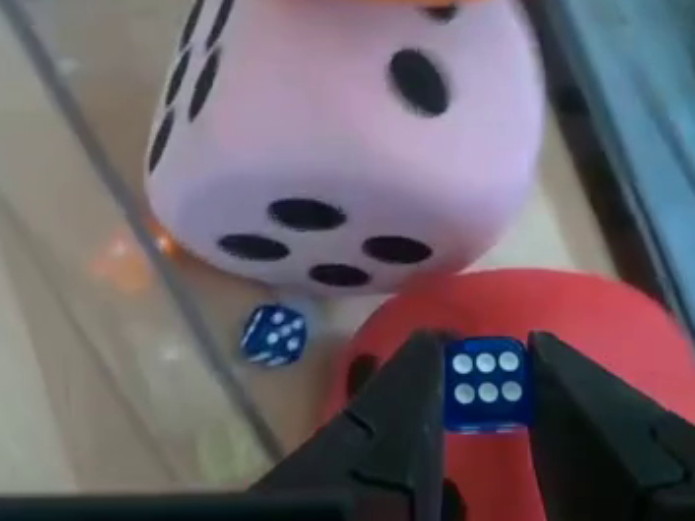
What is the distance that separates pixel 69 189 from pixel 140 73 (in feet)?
0.142

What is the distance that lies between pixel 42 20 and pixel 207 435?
12.2cm

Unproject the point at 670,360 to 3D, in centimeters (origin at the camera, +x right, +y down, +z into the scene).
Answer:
(8.3, 2.6, 15.5)

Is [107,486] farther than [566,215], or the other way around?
[566,215]

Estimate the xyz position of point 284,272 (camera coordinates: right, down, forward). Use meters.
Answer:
(-0.016, 0.003, 0.178)

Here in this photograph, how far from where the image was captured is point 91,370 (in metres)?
0.166

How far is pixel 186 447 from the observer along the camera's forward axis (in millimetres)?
172

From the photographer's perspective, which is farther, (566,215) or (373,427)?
(566,215)

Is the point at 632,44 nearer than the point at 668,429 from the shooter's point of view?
No

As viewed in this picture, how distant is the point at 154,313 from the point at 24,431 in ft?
0.131

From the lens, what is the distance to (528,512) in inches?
5.08

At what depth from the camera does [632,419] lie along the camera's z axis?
0.228 ft

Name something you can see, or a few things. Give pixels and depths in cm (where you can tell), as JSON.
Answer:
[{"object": "small blue die", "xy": [489, 384], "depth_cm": 9.6}, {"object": "clear bin", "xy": [60, 175]}, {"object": "pink die", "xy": [345, 124], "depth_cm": 12.9}, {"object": "red die", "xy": [593, 325], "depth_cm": 14.9}]

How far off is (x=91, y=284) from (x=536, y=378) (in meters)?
0.123

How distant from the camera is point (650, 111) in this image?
6.253 feet

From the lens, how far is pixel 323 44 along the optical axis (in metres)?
0.130

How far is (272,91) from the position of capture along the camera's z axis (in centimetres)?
12.7

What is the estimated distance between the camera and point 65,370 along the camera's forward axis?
163mm
